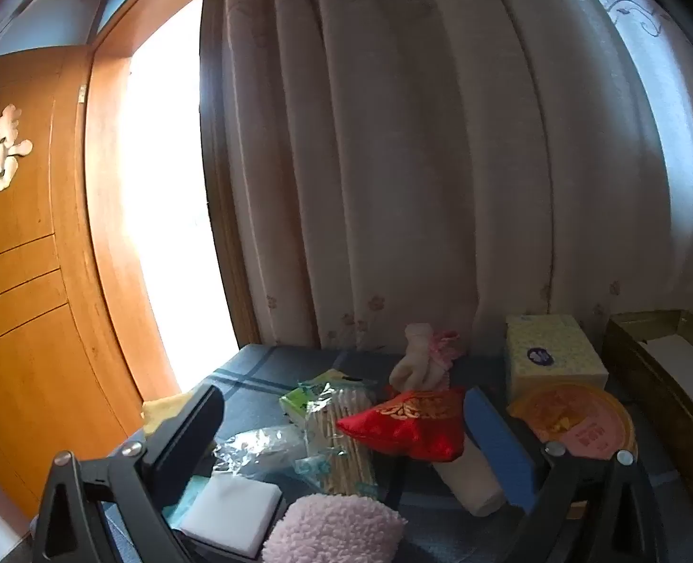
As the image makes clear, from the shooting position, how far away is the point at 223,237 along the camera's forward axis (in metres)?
0.444

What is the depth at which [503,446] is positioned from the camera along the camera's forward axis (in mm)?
68

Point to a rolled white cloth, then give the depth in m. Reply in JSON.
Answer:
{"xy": [470, 479], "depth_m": 0.133}

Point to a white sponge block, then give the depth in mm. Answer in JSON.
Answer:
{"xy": [231, 510], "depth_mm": 128}

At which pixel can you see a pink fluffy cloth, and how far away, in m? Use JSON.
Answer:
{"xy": [333, 540], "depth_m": 0.103}

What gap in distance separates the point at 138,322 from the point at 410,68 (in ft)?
3.917

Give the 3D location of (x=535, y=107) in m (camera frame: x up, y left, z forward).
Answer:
(0.186, -0.195, 0.214)

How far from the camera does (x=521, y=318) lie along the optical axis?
0.284m

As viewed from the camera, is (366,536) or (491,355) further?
(491,355)

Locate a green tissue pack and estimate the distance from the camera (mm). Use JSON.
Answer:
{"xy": [294, 402], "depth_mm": 244}

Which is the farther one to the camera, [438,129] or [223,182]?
[223,182]

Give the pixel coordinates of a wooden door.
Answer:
(24, 265)

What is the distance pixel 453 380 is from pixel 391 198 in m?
0.201

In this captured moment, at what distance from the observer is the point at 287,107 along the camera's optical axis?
0.271 meters

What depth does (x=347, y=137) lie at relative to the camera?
10.31 inches

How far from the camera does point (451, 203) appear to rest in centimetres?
28.2

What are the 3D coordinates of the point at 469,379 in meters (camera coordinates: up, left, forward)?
(-0.103, -0.132, 0.277)

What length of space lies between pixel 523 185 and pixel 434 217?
0.346 feet

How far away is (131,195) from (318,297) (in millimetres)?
1061

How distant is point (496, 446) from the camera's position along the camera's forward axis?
71 mm

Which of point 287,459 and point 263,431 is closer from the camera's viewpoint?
point 287,459

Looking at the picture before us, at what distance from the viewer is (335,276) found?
338mm

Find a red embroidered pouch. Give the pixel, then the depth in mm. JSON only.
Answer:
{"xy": [413, 424], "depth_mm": 146}
